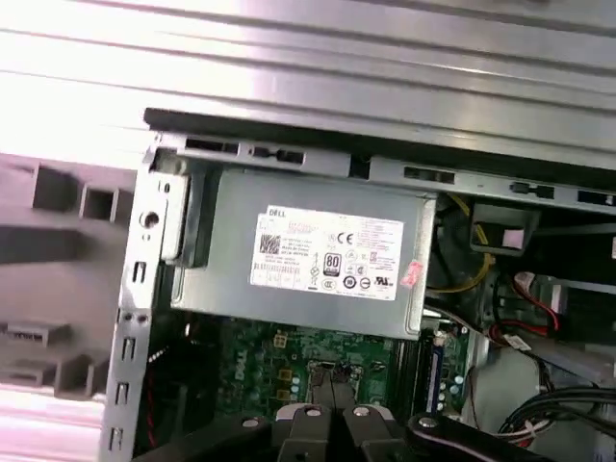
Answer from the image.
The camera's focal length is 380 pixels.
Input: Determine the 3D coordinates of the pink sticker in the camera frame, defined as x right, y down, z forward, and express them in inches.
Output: [2.3, 0.7, 8.0]
